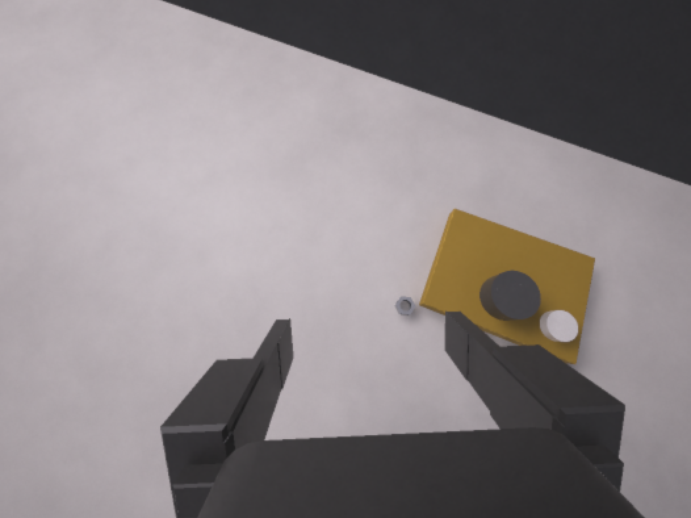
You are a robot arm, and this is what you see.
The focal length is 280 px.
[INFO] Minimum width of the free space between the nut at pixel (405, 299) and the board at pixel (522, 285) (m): 0.004
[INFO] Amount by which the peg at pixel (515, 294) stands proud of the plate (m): 0.017
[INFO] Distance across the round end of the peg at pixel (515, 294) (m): 0.032
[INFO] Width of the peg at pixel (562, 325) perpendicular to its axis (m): 0.021
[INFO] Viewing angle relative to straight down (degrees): 15
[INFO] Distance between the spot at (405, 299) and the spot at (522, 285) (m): 0.078
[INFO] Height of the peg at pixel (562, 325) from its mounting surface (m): 0.008
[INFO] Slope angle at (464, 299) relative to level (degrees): 0
